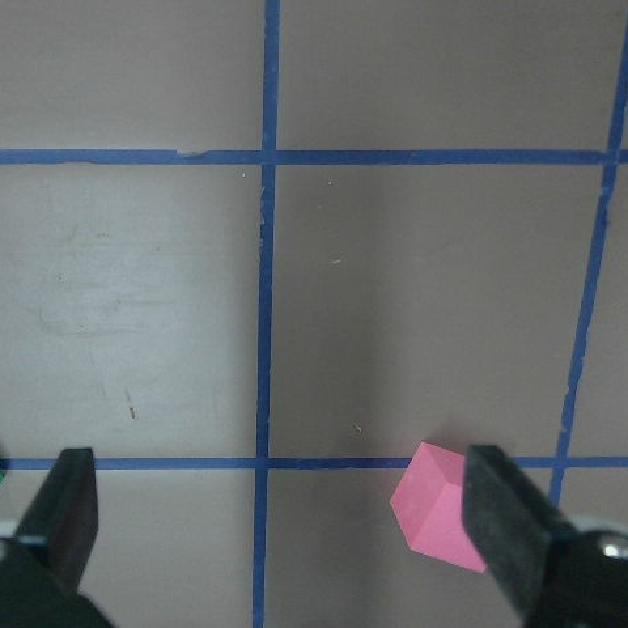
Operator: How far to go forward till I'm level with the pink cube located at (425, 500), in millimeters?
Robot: Still 259 millimeters.
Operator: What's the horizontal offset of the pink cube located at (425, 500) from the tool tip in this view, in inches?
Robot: 4.8 inches to the right, more or less.
